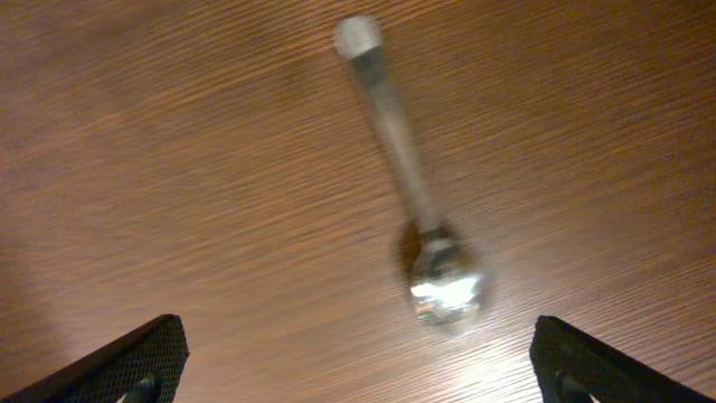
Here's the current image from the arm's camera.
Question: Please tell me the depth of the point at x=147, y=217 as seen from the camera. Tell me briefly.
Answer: About 7.7 inches.

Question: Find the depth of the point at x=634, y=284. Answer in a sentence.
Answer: I'd say 8.6 inches.

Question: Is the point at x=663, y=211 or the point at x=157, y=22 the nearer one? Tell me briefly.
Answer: Should be the point at x=157, y=22.

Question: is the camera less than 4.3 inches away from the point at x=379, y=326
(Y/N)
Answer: N.

